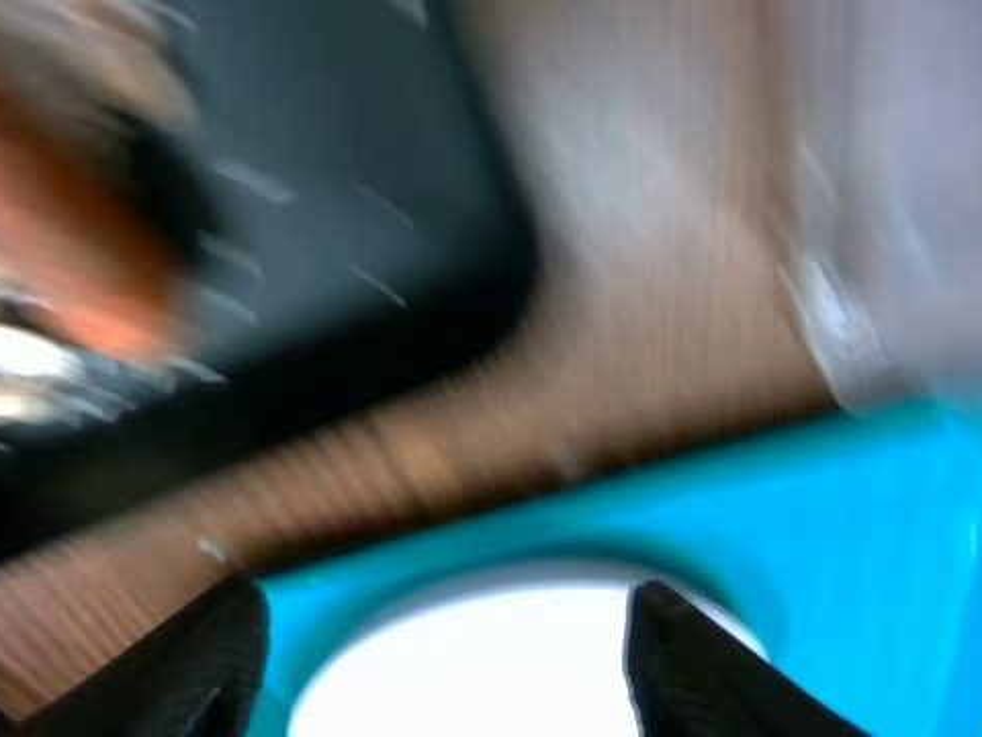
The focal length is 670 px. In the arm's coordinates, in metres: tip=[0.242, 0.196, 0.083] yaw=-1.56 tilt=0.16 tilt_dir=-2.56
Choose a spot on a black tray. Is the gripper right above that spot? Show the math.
Black tray: pixel (334, 201)
Spot straight below the gripper: (415, 309)
Gap right in the picture ≈ -0.018 m
Gap up in the picture ≈ 0.029 m
Picture right, in the arm's axes = (cos(yaw), sin(yaw)) = (cos(-1.56), sin(-1.56)) = (0.011, -1.000)
Picture up, in the arm's axes = (-sin(yaw), cos(yaw)) = (1.000, 0.011)
Move = gap right × picture right + gap up × picture up = -0.018 × (0.011, -1.000) + 0.029 × (1.000, 0.011) = (0.029, 0.018) m
Goal = tip + move = (0.242, 0.196) + (0.029, 0.018) = (0.271, 0.214) m
Distance to move = √(0.029² + 0.018²) = 0.034 m
Lined up (within 0.02 m)? 0.034 ≥ 0.02, so no
